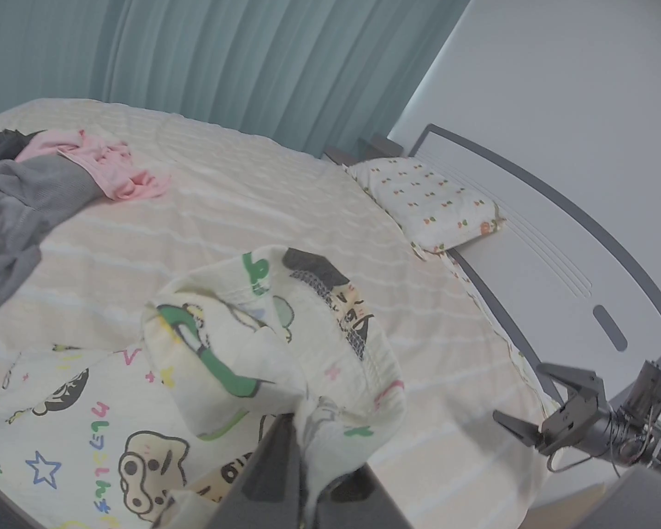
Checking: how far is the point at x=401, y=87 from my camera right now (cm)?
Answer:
133.1 centimetres.
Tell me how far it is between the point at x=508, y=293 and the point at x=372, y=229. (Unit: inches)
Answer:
21.7 inches.
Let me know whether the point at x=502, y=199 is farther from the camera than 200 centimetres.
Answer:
No.
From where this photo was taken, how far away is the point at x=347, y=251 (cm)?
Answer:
52.3 centimetres.
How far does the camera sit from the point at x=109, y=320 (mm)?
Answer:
175 millimetres.
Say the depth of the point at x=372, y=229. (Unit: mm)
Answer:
702 millimetres.
